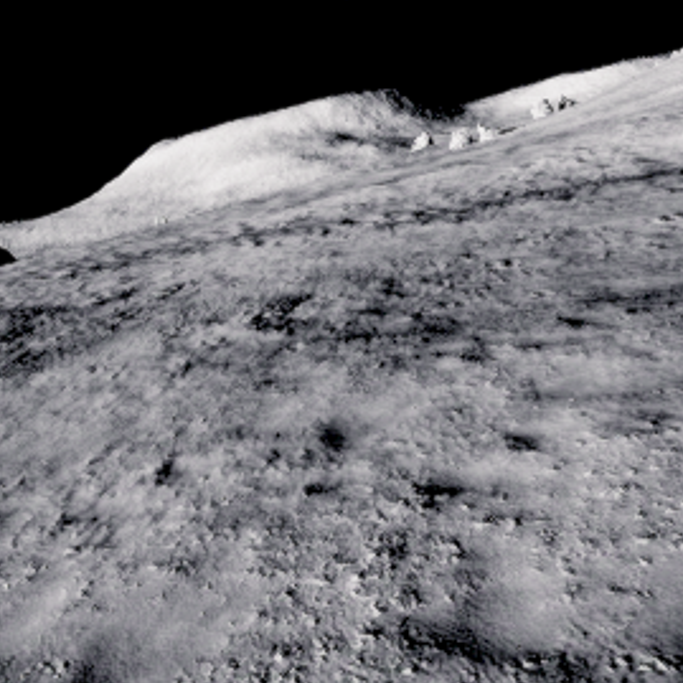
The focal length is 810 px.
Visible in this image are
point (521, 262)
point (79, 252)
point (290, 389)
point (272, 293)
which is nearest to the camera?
point (290, 389)

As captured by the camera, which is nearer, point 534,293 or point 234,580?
point 234,580

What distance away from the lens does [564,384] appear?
886 cm

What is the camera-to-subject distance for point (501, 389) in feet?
30.5

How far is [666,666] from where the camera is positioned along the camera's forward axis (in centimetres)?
421

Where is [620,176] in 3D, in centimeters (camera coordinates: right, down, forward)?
(1045, -616, 2881)

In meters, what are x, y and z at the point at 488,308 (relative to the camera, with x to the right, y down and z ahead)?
(2.55, -0.58, 13.50)

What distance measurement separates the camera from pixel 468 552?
597 centimetres

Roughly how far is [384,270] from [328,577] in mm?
15078

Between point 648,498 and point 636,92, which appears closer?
point 648,498

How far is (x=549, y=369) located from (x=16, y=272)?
70.8m

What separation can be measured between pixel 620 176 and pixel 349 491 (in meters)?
24.7

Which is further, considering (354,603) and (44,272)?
(44,272)

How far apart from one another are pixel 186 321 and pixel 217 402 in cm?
900

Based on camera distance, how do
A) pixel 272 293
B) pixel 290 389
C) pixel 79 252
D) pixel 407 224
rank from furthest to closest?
pixel 79 252 → pixel 407 224 → pixel 272 293 → pixel 290 389

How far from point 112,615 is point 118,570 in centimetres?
83

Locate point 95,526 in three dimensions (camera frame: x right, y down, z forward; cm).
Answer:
(-240, 183, 864)

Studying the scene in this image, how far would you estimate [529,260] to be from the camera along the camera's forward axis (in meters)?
16.9

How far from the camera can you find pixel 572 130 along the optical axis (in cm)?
5784

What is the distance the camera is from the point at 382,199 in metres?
47.8

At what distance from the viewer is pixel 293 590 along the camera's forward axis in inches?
244

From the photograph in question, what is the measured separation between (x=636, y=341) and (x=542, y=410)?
216cm

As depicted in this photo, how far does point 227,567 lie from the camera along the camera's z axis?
6891 mm
